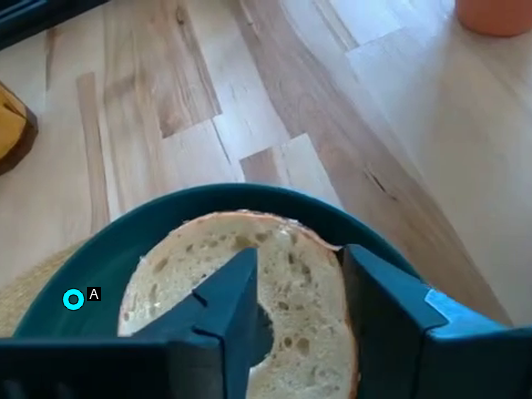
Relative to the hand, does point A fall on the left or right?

left

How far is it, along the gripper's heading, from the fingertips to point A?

49 mm

